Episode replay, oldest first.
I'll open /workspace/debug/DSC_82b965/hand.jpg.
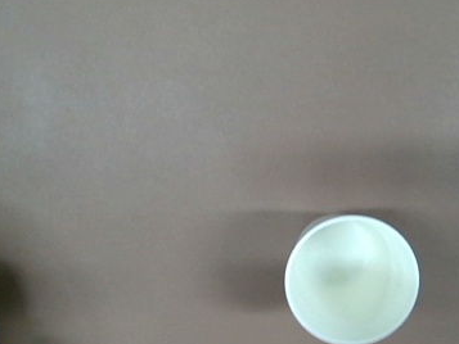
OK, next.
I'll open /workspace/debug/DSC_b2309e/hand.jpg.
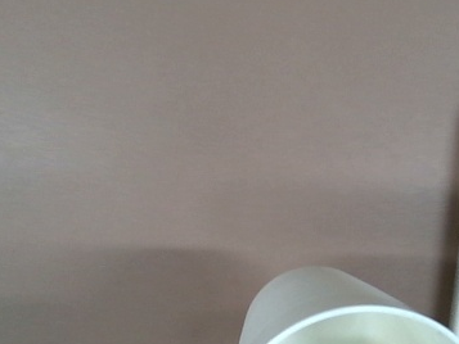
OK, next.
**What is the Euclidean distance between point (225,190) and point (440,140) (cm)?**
12.5 centimeters

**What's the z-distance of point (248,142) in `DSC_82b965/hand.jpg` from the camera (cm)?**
36.0 centimeters

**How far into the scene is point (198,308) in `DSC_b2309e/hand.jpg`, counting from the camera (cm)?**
27.3 centimeters

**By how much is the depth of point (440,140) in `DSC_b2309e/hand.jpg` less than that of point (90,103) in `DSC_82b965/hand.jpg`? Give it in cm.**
8.8 centimeters

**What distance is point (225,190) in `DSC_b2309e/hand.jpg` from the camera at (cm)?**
27.4 centimeters

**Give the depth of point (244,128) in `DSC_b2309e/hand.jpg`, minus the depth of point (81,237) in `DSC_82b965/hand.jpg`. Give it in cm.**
-9.9 centimeters

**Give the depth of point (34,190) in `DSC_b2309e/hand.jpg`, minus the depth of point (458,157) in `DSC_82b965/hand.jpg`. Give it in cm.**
-7.7 centimeters

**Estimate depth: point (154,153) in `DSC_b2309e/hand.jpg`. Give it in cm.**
27.3 centimeters

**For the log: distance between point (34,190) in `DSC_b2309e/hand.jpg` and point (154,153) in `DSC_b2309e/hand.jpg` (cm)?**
6.6 centimeters

